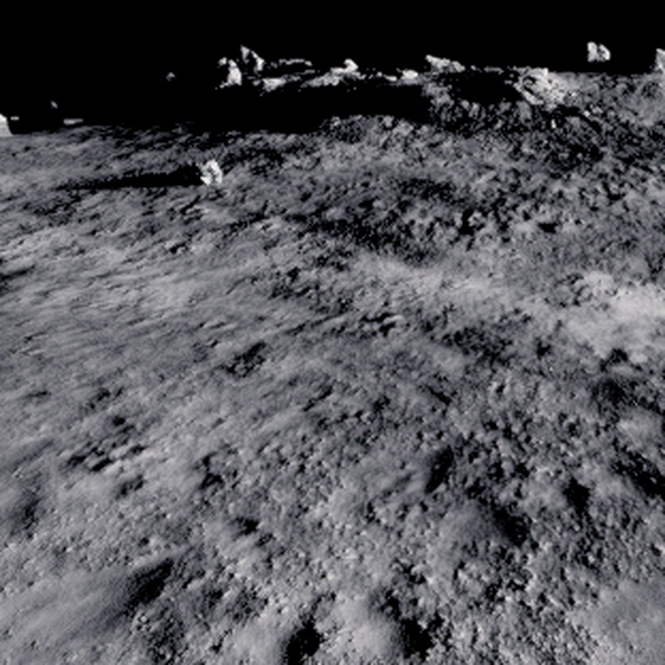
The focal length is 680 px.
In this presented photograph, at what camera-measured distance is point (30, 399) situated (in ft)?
41.3

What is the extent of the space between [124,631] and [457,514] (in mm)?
3802

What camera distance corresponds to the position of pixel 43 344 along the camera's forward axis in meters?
15.7

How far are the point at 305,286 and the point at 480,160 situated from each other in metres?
22.0

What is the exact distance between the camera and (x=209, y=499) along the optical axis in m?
8.94

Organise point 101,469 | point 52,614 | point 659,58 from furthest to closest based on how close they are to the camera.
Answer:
point 659,58 → point 101,469 → point 52,614

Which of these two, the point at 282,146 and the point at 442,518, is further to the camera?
the point at 282,146

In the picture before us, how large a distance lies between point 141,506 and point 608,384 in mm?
7899

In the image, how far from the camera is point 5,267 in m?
23.9

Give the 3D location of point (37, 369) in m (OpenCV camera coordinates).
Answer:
(-5.31, 0.82, 14.10)

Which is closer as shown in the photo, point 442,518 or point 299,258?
point 442,518

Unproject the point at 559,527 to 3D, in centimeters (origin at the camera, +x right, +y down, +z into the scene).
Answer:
(269, 231, 756)

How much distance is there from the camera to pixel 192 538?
806 centimetres

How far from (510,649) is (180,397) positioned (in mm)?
7982

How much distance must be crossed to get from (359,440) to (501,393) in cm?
284

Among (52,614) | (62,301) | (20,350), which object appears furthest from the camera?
(62,301)

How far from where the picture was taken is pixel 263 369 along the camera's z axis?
1349 centimetres

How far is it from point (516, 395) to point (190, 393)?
565 centimetres

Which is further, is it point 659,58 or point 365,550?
point 659,58

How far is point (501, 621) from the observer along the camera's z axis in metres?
6.12

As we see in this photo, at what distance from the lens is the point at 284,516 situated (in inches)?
329

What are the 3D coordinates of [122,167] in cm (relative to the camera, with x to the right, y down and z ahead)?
(-1122, -888, 4354)

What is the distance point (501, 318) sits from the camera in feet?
52.7
